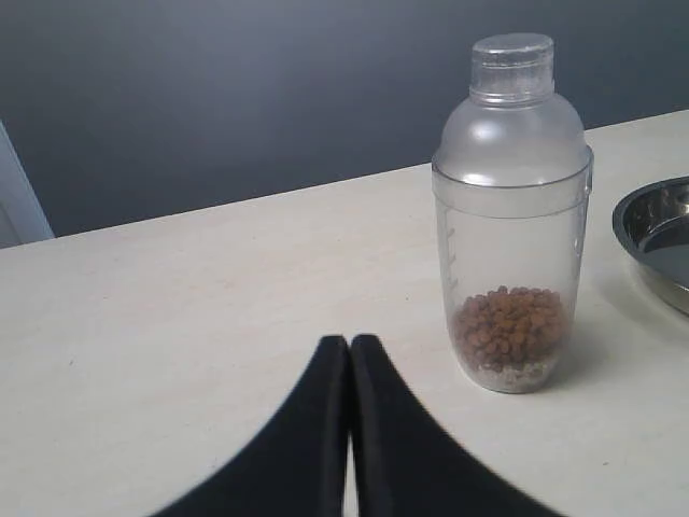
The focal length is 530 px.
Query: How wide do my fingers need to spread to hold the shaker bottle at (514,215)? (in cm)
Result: 8.3 centimeters.
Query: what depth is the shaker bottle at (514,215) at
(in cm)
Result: 27.8 centimeters.
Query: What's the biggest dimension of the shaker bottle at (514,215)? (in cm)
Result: 21.8 centimeters.
